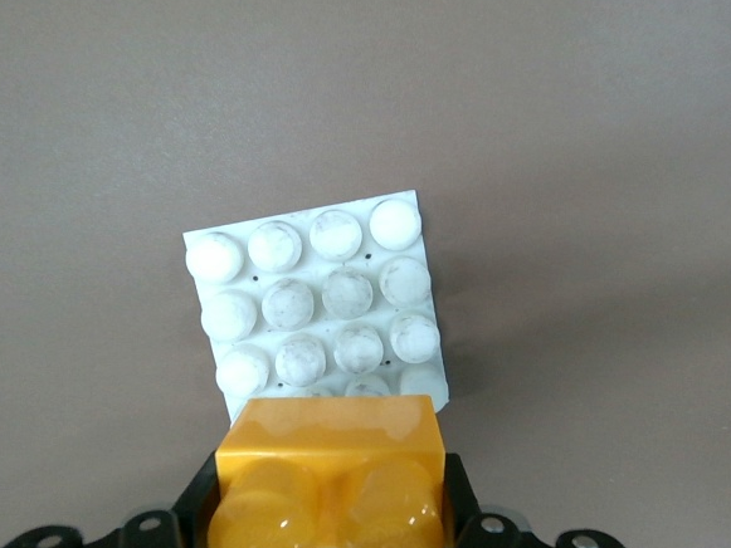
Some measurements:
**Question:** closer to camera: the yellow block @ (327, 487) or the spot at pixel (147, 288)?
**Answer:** The yellow block @ (327, 487) is nearer.

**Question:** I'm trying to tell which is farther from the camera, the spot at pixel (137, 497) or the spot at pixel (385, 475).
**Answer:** The spot at pixel (137, 497) lies farther out.

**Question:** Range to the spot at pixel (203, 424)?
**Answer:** That's 28.4 centimetres.

